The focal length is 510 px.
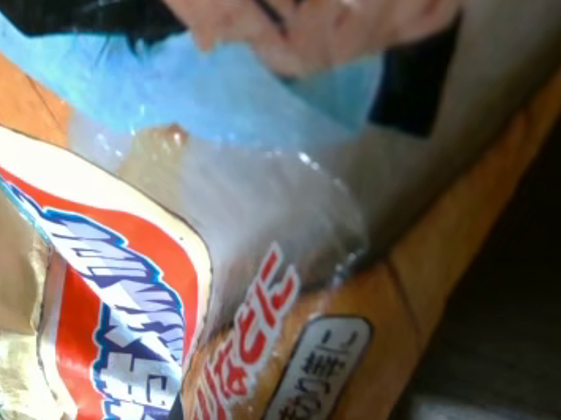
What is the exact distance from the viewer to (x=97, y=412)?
12.9 cm

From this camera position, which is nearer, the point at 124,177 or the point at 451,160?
the point at 451,160

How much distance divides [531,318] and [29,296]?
128 mm

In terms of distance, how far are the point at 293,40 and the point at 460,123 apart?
0.019m

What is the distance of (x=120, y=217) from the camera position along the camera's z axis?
0.310 feet

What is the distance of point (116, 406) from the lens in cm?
12.6

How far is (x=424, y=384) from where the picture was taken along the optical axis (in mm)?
91

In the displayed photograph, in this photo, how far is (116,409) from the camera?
12.6cm

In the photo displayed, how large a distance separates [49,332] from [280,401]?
0.100 m

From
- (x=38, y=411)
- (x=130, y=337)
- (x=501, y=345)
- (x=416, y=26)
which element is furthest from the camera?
(x=38, y=411)

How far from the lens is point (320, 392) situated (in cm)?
6.1

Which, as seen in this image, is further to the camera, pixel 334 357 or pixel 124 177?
pixel 124 177

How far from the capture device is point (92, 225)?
0.099m

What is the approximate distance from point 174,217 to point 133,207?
0.035ft

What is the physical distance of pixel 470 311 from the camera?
8.3cm

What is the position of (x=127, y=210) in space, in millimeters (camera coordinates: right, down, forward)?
(-28, 0, 92)

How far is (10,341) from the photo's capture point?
5.71 inches

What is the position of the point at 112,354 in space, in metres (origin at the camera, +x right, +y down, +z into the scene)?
(-0.042, 0.037, 0.125)

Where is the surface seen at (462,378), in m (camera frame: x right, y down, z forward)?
(0.030, 0.028, 0.087)

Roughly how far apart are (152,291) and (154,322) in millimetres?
12

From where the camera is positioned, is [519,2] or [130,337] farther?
[130,337]

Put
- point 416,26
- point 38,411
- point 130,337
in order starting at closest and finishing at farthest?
point 416,26
point 130,337
point 38,411
